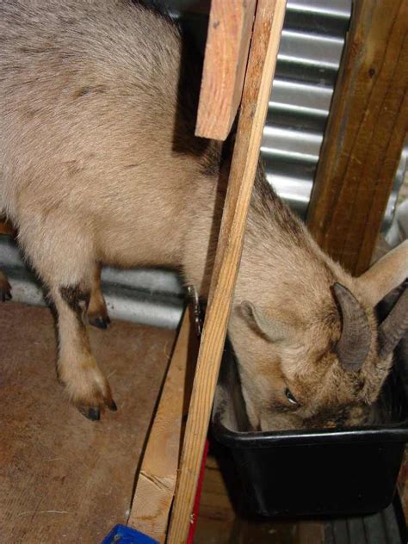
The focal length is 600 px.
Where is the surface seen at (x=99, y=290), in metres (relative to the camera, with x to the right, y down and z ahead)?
(-0.65, 0.12, 3.76)

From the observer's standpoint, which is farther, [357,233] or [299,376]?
[357,233]

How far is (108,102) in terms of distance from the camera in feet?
8.50

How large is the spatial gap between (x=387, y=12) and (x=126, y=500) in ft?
7.91

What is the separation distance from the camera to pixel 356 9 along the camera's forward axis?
109 inches

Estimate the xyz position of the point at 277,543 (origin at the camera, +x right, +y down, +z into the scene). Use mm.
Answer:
(534, 1970, 4375)

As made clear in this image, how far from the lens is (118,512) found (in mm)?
2627

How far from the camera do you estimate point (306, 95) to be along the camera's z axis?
3.51 metres

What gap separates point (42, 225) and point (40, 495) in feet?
3.95

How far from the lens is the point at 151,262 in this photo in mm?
3072

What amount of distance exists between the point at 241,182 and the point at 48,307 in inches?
103

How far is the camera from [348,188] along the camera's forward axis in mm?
3180

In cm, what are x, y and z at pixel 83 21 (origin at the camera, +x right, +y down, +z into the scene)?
(-54, -113, 271)

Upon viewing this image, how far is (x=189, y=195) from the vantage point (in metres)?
2.71

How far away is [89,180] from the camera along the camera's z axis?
8.65ft

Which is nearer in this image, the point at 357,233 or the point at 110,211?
the point at 110,211

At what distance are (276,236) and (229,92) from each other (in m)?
1.45

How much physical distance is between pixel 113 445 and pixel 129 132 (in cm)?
148

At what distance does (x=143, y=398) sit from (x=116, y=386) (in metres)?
0.17

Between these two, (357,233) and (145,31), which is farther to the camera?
(357,233)

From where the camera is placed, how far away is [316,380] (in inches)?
98.1
